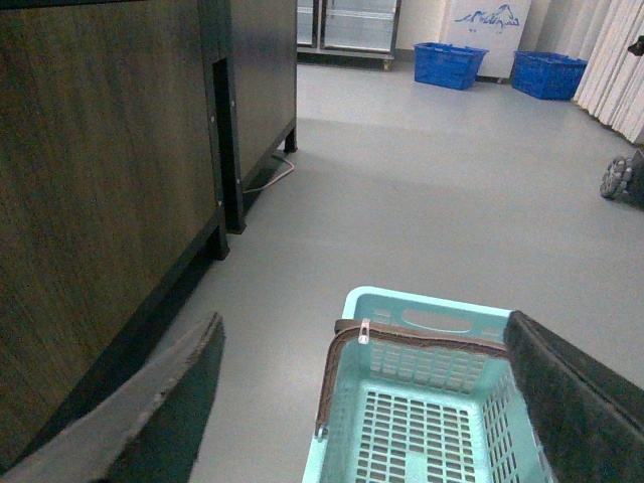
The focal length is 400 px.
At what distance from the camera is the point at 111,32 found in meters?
0.527

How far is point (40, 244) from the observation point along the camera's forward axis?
0.449m

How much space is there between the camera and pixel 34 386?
460 mm

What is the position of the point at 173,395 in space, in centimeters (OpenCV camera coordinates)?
(-2.7, 2.8, 7.4)

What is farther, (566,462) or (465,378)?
(465,378)

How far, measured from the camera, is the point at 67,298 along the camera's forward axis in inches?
19.65

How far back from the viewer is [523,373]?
3.67 inches

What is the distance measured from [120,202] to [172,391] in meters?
0.590

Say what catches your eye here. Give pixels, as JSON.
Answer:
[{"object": "basket", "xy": [423, 299]}]

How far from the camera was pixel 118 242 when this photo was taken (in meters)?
0.593

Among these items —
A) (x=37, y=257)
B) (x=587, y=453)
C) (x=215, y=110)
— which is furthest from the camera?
(x=215, y=110)

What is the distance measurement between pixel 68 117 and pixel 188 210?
359 millimetres

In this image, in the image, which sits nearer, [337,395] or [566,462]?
[566,462]

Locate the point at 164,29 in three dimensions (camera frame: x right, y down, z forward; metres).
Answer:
(-0.258, -0.358, 0.654)

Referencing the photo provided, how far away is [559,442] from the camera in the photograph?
81mm

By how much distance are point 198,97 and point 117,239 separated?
1.206 feet

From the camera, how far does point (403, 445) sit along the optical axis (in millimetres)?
627

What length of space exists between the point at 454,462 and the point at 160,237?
0.609m
